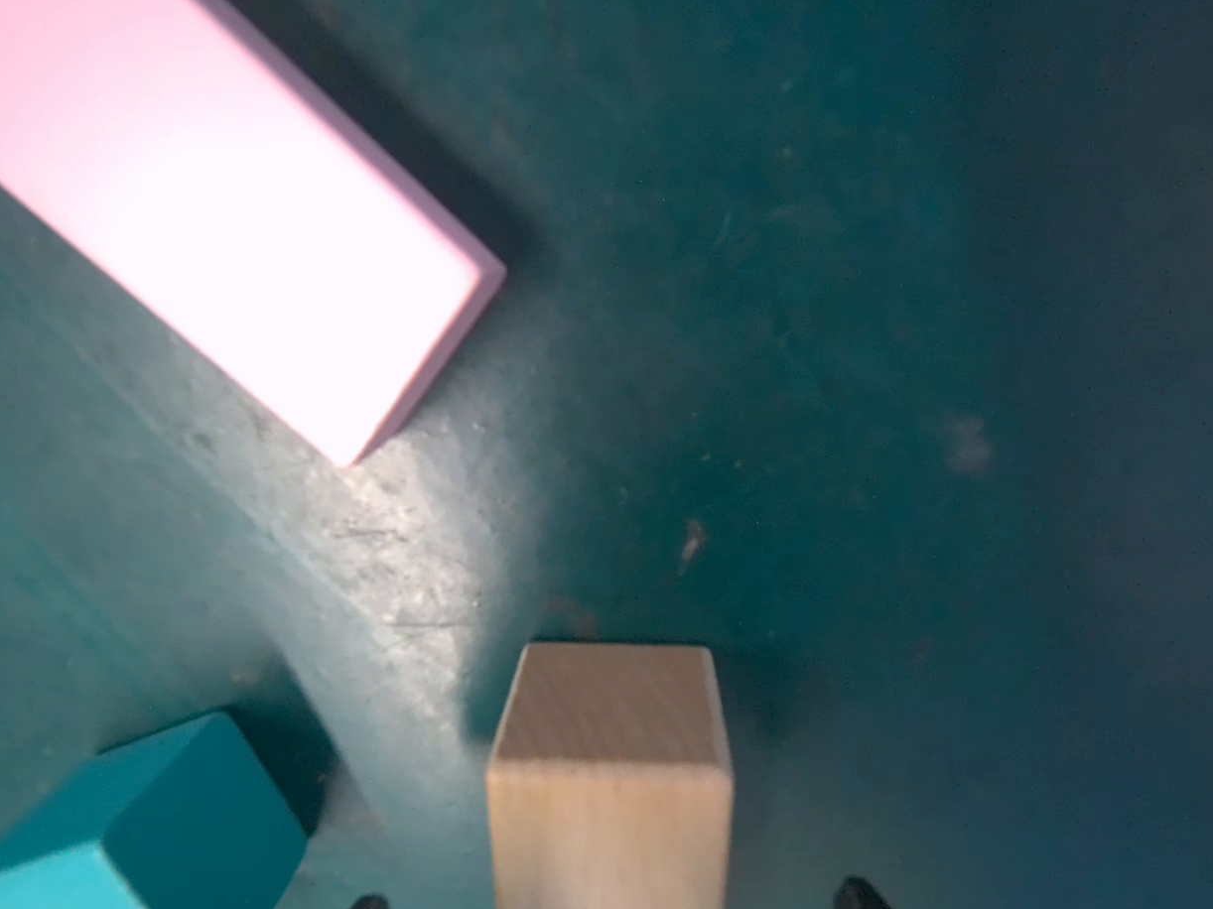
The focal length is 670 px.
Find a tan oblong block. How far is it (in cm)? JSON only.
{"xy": [609, 773], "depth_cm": 8.0}
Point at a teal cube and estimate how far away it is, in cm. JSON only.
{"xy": [113, 905], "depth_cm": 9.0}
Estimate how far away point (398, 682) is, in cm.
11.0
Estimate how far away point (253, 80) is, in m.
0.07
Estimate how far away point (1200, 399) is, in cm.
8.5
